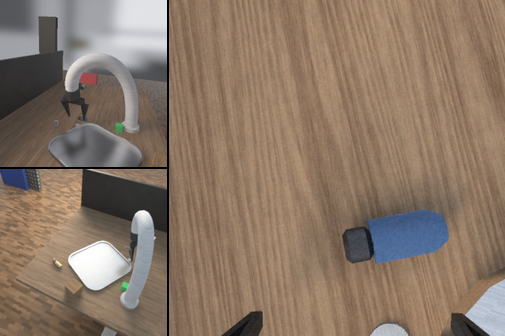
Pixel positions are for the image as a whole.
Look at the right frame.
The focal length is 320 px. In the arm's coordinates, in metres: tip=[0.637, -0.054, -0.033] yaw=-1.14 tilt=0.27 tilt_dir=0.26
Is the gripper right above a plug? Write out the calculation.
Plug: at (396, 237)
Spot straight below the gripper: (353, 304)
Offset right in the picture ≈ 0.019 m
Offset up in the picture ≈ 0.035 m
Picture right, in the arm's axes = (cos(yaw), sin(yaw)) = (cos(-1.14), sin(-1.14)) = (0.418, -0.909)
Picture up, in the arm's axes = (-sin(yaw), cos(yaw)) = (0.909, 0.418)
Move = offset right · picture right + offset up · picture up = 0.019 · (0.418, -0.909) + 0.035 · (0.909, 0.418) = (0.040, -0.003) m
Goal = tip + move = (0.637, -0.054) + (0.040, -0.003) = (0.677, -0.057) m
Distance to move = √(0.040² + (-0.003)²) = 0.040 m
Lined up (within 0.02 m)? 0.040 ≥ 0.02, so no
